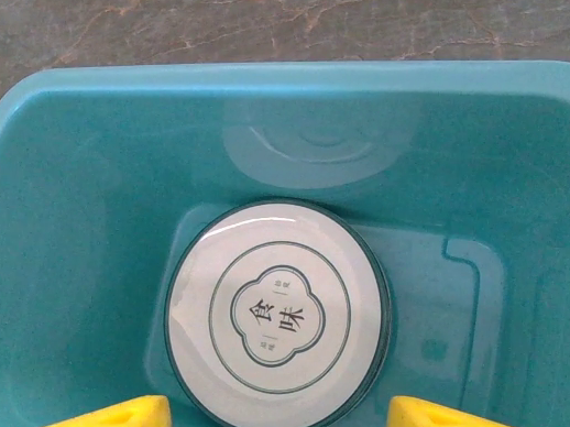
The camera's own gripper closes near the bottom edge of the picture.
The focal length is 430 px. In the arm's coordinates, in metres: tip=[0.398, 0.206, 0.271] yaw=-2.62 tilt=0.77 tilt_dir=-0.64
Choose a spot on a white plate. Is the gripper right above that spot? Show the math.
White plate: pixel (280, 316)
Going straight down, the gripper lands at: (400, 377)
Offset right in the picture ≈ -0.086 m
Offset up in the picture ≈ 0.046 m
Picture right, in the arm's axes = (cos(yaw), sin(yaw)) = (cos(-2.62), sin(-2.62)) = (-0.867, -0.498)
Picture up, in the arm's axes = (-sin(yaw), cos(yaw)) = (0.498, -0.867)
Move = offset right * picture right + offset up * picture up = -0.086 * (-0.867, -0.498) + 0.046 * (0.498, -0.867) = (0.097, 0.003) m
Target = tip + move = (0.398, 0.206) + (0.097, 0.003) = (0.495, 0.209) m
Distance to move = sqrt(0.097^2 + 0.003^2) = 0.097 m
Lined up (within 0.02 m)? 0.097 >= 0.02, so no
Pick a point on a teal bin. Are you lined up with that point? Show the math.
Teal bin: pixel (475, 173)
Going straight down, the gripper lands at: (400, 377)
Offset right in the picture ≈ 0.056 m
Offset up in the picture ≈ 0.105 m
Picture right, in the arm's axes = (cos(yaw), sin(yaw)) = (cos(-2.62), sin(-2.62)) = (-0.867, -0.498)
Picture up, in the arm's axes = (-sin(yaw), cos(yaw)) = (0.498, -0.867)
Move = offset right * picture right + offset up * picture up = 0.056 * (-0.867, -0.498) + 0.105 * (0.498, -0.867) = (0.004, -0.119) m
Target = tip + move = (0.398, 0.206) + (0.004, -0.119) = (0.402, 0.087) m
Distance to move = sqrt(0.004^2 + (-0.119)^2) = 0.119 m
Lined up (within 0.02 m)? 0.119 >= 0.02, so no
